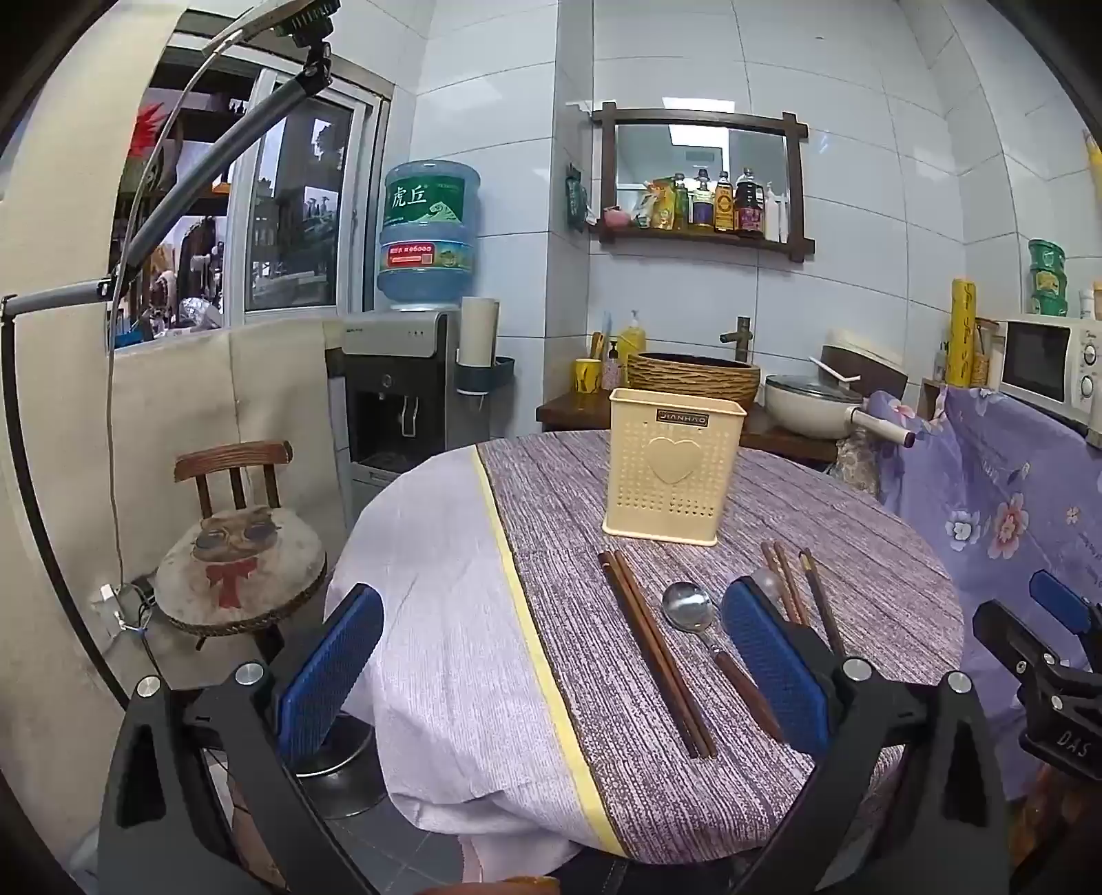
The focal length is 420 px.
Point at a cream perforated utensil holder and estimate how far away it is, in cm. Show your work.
Pixel: (675, 445)
Edge pixels: (610, 460), (730, 474)
Span in the image = √((730 − 610)² + (474 − 460)²) = 121 px
Physical span ≈ 12.9 cm
Depth = focal length × physical span ÷ span in the image = 420 × 12.9 ÷ 121 = 44.8 cm
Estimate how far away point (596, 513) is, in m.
0.518
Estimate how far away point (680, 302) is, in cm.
132.1
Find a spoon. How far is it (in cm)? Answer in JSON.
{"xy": [687, 607], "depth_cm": 31.6}
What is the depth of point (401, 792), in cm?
22.1
